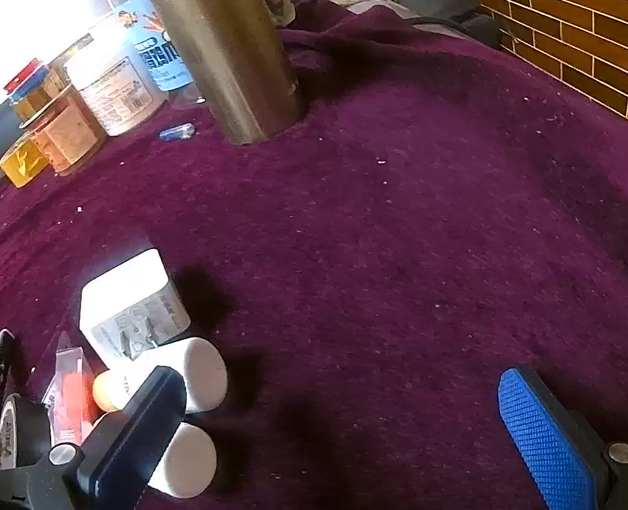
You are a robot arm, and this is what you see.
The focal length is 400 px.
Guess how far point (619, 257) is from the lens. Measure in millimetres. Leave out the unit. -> 118
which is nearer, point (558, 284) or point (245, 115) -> point (558, 284)
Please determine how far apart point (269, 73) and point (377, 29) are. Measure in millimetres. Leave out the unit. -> 102
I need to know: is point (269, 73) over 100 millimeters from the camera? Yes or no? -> Yes.
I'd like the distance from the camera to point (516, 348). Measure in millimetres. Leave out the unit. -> 118
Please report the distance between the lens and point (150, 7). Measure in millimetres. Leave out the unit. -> 271
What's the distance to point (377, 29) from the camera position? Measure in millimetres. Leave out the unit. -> 270
